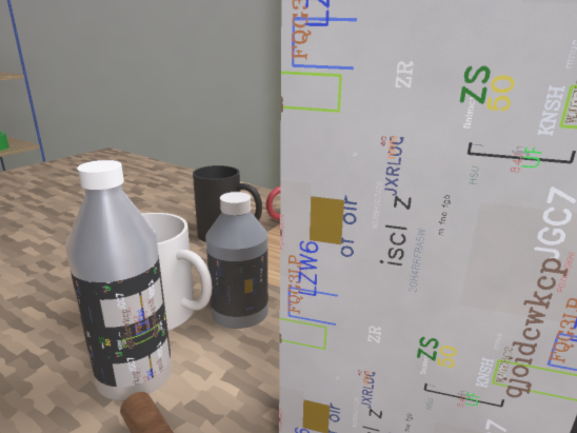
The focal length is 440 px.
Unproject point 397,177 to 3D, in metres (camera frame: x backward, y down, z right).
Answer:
(-0.236, -0.021, 0.058)

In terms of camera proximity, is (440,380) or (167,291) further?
(167,291)

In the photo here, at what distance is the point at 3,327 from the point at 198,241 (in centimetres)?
26.3

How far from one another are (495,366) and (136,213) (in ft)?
0.889

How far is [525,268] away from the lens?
0.769 ft

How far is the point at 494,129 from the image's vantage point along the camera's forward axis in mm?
214

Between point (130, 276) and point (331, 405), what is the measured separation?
0.176 metres

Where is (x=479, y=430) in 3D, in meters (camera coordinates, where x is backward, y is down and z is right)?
(-0.282, 0.138, 0.124)

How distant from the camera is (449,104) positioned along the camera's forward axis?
0.708 ft

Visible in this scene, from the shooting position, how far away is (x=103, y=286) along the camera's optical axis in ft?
1.085

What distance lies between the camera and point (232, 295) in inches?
17.73

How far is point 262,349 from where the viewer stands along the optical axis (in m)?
0.437

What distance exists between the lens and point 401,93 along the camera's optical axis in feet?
0.722

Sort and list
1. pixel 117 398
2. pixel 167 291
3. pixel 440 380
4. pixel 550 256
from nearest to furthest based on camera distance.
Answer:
pixel 550 256 < pixel 440 380 < pixel 117 398 < pixel 167 291

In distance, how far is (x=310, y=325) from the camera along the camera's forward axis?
290 mm

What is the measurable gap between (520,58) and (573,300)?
13.0 cm
